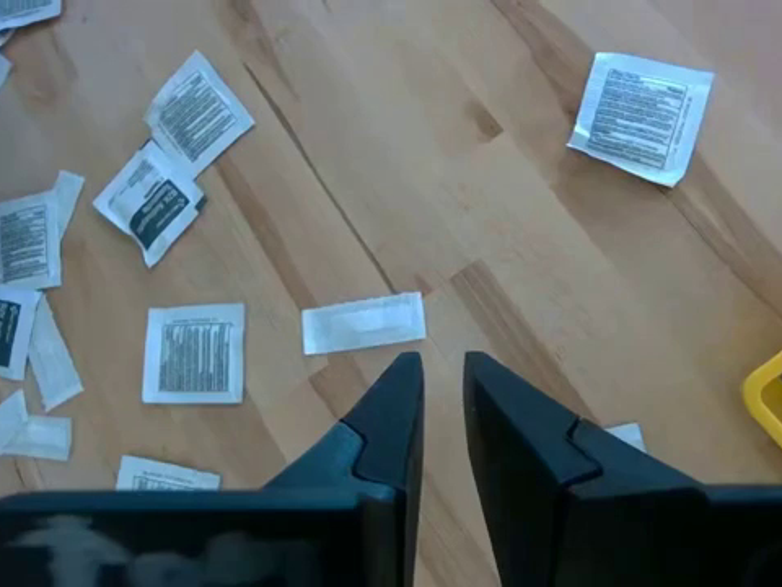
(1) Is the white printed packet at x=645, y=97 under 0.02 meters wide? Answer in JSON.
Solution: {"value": false}
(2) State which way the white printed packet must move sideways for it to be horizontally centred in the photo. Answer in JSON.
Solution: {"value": "left"}
